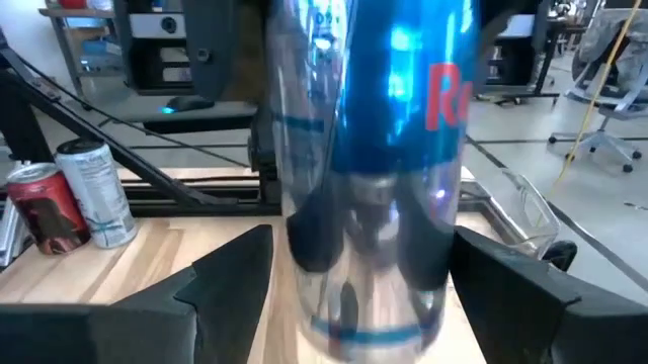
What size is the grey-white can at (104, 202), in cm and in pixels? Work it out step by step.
Real span ≈ 15.9 cm
Edges: (75, 140), (124, 243)
Apparent span = √((124 - 75)² + (243 - 140)²) = 114 px
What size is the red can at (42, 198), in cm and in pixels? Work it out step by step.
Real span ≈ 12.8 cm
Edges: (26, 166), (69, 251)
Apparent span = √((69 - 26)² + (251 - 166)²) = 95 px
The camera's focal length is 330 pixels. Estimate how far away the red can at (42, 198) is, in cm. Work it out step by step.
Distance = focal length × real span / apparent span = 330 × 12.8 / 95 = 44.5 cm
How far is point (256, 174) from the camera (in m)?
0.654
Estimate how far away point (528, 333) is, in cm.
7.0
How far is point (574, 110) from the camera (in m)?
3.835
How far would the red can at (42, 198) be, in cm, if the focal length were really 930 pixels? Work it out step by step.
Distance = focal length × real span / apparent span = 930 × 12.8 / 95 = 125.3 cm
